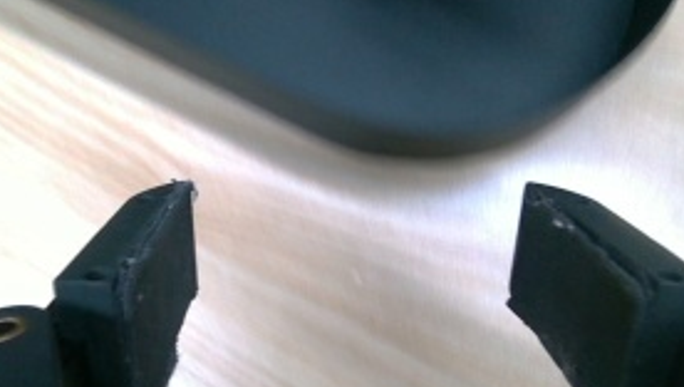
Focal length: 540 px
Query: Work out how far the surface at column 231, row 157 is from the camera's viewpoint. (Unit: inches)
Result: Around 6.9 in
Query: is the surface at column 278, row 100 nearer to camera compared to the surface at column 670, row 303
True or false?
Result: False
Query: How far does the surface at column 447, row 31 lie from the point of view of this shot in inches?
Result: Around 7.3 in
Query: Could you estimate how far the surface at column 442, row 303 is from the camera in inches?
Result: Around 6.5 in
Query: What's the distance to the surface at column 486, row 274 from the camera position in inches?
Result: Around 6.6 in
